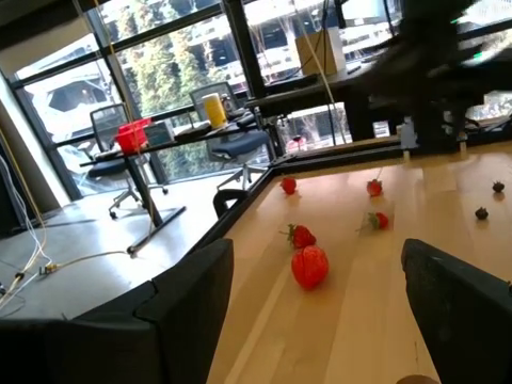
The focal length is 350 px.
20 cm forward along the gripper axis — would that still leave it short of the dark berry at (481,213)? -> yes
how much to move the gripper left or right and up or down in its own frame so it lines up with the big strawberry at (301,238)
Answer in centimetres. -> 0.6 to the right; 17.1 down
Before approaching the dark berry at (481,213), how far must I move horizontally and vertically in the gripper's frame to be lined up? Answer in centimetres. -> 24.2 to the right; 12.1 down
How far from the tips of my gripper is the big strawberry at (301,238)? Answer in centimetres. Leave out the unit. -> 38.9
